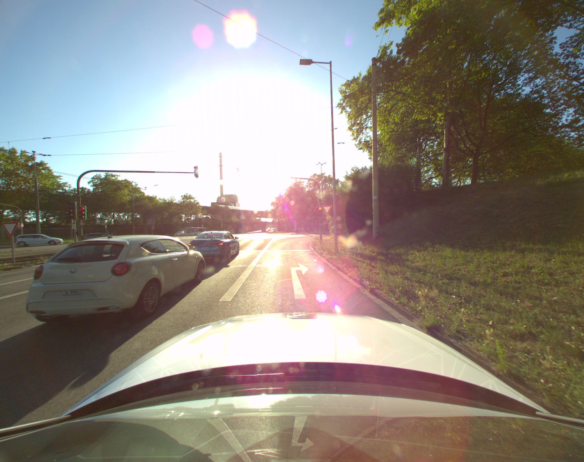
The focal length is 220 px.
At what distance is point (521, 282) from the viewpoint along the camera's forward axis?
14.2ft

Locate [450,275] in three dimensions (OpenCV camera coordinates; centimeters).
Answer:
(391, 114, 551)

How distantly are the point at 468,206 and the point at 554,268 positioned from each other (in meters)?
8.93

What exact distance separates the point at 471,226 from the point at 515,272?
17.6ft

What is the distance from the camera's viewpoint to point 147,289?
389 centimetres

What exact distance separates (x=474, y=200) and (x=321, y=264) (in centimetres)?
1008

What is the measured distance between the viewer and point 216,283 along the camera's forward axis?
6.20 metres

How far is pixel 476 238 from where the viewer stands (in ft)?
24.7

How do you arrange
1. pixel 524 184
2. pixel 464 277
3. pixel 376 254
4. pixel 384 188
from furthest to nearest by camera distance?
pixel 384 188 > pixel 524 184 > pixel 376 254 > pixel 464 277

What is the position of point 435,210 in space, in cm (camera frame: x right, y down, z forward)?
(871, -119, 1361)

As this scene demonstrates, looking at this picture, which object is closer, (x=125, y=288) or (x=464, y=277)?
(x=125, y=288)

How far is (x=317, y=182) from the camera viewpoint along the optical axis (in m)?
18.2

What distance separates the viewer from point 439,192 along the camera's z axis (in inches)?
686

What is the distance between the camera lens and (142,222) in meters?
67.0

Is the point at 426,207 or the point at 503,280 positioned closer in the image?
the point at 503,280

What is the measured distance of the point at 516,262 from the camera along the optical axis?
16.8 feet

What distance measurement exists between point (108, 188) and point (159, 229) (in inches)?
857

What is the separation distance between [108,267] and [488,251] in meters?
9.04

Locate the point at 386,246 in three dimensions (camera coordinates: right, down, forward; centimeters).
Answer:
(435, 80, 1054)

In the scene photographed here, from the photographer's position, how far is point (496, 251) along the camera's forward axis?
20.3 feet

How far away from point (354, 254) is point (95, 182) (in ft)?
263

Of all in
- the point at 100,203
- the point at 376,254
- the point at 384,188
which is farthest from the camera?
the point at 100,203

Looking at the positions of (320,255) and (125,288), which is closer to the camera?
(125,288)
